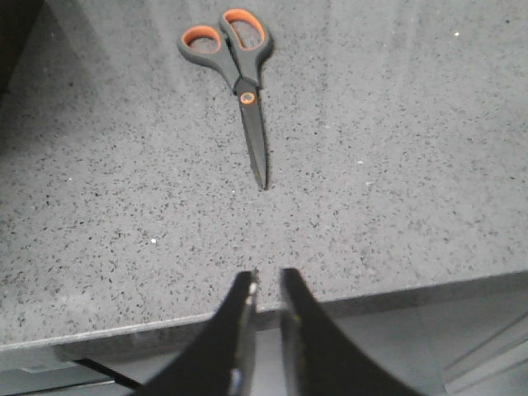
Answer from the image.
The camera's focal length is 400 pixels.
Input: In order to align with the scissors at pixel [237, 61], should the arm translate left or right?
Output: left
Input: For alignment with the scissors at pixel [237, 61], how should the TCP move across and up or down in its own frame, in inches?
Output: 0.9 inches to the left; 2.1 inches up
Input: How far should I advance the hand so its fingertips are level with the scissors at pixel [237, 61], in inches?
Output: 9.9 inches
